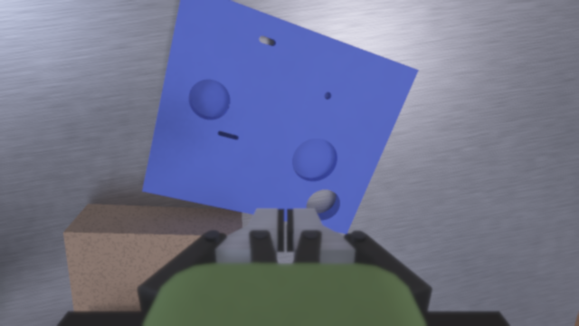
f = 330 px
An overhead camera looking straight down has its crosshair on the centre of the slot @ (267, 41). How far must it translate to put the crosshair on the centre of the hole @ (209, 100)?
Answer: 6 centimetres
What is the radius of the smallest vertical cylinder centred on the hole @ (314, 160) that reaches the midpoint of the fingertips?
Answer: 6 centimetres
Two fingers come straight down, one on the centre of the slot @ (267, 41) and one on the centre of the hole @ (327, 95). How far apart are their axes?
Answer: 6 centimetres
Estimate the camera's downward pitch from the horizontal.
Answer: 67°
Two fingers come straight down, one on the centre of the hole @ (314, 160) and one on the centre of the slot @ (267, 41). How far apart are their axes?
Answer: 10 centimetres
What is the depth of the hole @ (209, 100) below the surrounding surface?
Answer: 1 centimetre
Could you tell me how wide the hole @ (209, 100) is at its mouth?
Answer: 3 centimetres
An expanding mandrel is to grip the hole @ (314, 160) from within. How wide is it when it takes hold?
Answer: 4 centimetres
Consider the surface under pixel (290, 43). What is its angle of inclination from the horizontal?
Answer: 0°
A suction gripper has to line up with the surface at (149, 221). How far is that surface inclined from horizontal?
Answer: 90°
